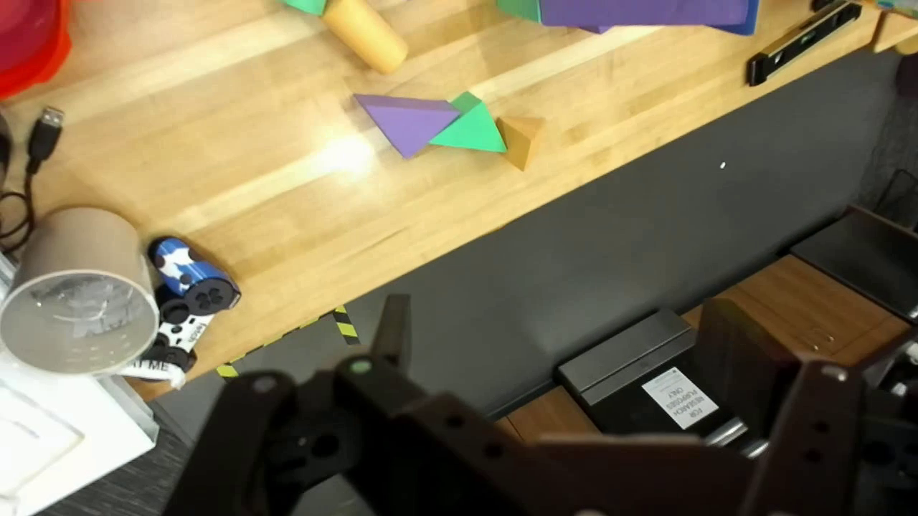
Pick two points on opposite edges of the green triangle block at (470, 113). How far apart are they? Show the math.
Actual span ≈ 5.5 cm
Edge pixels: (467, 148), (473, 95)
Span in pixels = √((473 − 467)² + (148 − 95)²) = 53 px
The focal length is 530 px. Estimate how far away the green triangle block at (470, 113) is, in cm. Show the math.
Distance = focal length × actual span ÷ span in pixels = 530 × 5.5 ÷ 53 = 55.0 cm
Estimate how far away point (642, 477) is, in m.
0.09
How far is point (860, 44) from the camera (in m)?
0.86
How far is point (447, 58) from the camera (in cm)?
53.5
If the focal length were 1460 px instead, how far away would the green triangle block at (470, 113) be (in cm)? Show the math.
Distance = focal length × actual span ÷ span in pixels = 1460 × 5.5 ÷ 53 = 151.5 cm
